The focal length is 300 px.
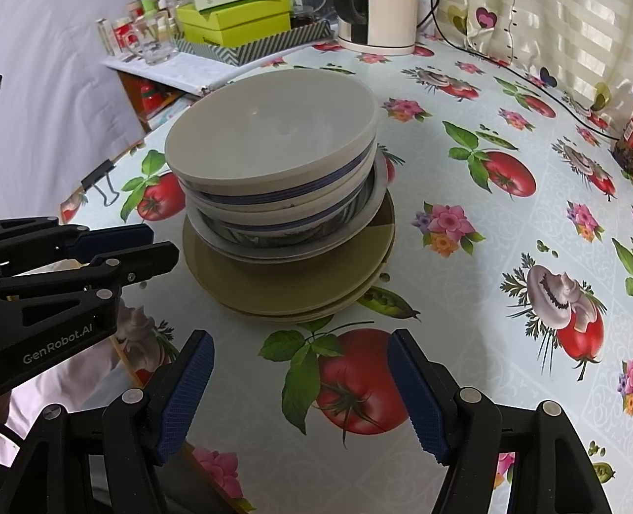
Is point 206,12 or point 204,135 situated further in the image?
point 206,12

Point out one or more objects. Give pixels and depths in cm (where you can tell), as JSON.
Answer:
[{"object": "blue band", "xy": [313, 187]}, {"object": "steel dish", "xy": [299, 237], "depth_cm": 14.8}]

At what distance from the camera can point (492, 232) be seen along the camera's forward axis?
224mm

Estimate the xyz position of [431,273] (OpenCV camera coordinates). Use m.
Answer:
(0.083, 0.012, 0.208)

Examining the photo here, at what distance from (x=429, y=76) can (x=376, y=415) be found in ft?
1.455

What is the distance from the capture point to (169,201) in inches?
10.22

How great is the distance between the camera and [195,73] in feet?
1.405

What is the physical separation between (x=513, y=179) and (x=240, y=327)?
0.949 feet

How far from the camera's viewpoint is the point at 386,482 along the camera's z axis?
0.137 meters

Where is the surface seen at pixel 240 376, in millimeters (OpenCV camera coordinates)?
(-47, 75, 176)

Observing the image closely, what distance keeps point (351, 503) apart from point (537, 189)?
31.8 cm

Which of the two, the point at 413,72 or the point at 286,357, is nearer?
the point at 286,357

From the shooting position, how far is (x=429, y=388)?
3.12 inches

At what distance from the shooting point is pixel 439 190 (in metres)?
0.249

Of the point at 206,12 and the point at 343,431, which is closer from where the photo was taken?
the point at 343,431

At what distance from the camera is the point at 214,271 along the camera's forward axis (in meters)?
0.181

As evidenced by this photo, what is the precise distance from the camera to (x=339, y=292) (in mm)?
169

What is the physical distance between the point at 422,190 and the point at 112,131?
43.63 inches
